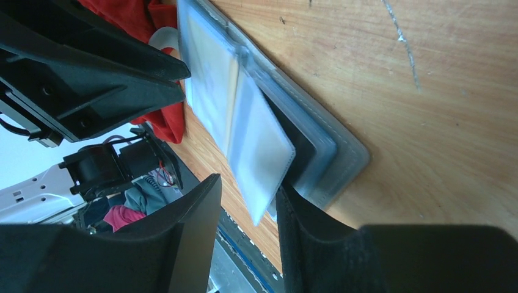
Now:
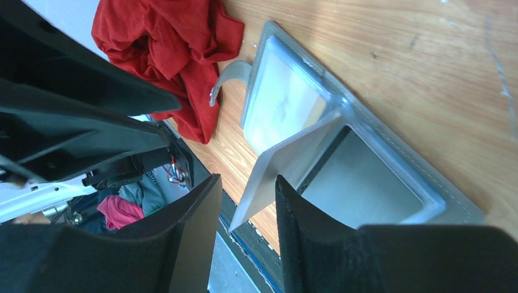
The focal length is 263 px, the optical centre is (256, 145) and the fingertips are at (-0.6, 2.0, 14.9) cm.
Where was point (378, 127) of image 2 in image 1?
[295, 94]
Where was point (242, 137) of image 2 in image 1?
[205, 131]
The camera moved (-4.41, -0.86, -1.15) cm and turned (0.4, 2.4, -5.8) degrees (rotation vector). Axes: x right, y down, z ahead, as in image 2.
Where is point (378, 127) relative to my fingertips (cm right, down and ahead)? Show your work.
Same point in image 1: (295, 94)
Lens distortion: small
Corrected for the turn = (295, 94) rotated by (-0.4, -2.4, 5.8) degrees = (289, 100)
Disparity in x = 289 - 378 = -89 px
Pixels from centre = 289 - 256 = 33 px
Depth = (focal length × move right - pixels from centre × move ahead) / disparity = (263 × (-4.41) - 33 × (-1.15)) / (-89) = (-1159.83 - (-37.95)) / (-89) = -1121.88 / (-89) = 12.6 cm
Right of the camera = (x - centre x) × depth / focal length = (378 - 256) × 12.6 / 263 = 5.8 cm
Down from the camera = (y - centre y) × depth / focal length = (127 - 145) × 12.6 / 263 = -0.9 cm
From the fingertips = (right, down, depth) - fingertips = (5.8, -0.9, 12.6) - (-0.6, 2.0, 14.9) = (6.4, -2.9, -2.3) cm
Between the fingers? no
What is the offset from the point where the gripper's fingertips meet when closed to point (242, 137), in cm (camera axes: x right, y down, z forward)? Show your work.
Same point in image 1: (205, 131)
Lens distortion: small
Corrected for the turn = (205, 131) rotated by (-0.4, -2.4, 5.8) degrees = (195, 127)
Disparity in x = 195 - 242 = -47 px
Pixels from centre = 195 - 256 = -61 px
Depth = (focal length × move right - pixels from centre × move ahead) / disparity = (263 × (-4.41) - (-61) × (-1.15)) / (-47) = (-1159.83 - 70.15) / (-47) = -1229.98 / (-47) = 26.2 cm
Right of the camera = (x - centre x) × depth / focal length = (242 - 256) × 26.2 / 263 = -1.4 cm
Down from the camera = (y - centre y) × depth / focal length = (137 - 145) × 26.2 / 263 = -0.8 cm
From the fingertips = (right, down, depth) - fingertips = (-1.4, -0.8, 26.2) - (-0.6, 2.0, 14.9) = (-0.8, -2.8, 11.3) cm
Between the fingers? no
